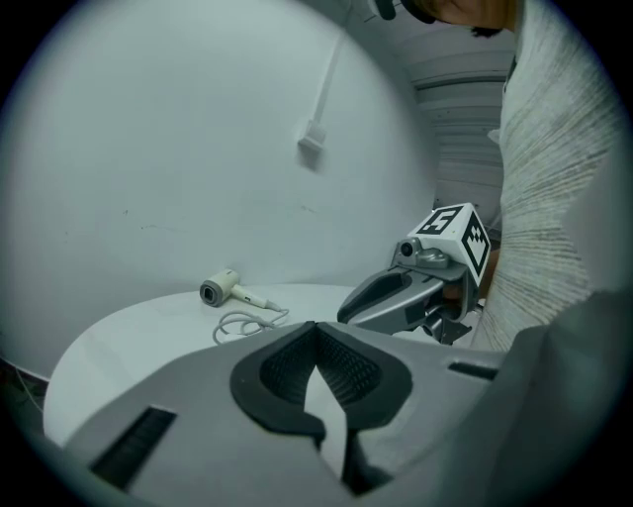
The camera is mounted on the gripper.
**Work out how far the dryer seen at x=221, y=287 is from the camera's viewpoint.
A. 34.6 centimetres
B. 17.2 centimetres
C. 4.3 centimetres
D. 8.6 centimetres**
A

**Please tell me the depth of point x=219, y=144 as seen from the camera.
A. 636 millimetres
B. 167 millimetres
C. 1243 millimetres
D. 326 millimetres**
D

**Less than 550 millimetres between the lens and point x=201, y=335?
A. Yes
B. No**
A

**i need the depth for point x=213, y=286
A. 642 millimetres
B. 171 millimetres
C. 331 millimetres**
C

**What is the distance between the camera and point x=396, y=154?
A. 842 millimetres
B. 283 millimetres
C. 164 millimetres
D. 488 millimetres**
A

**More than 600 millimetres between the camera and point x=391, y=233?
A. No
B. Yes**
B

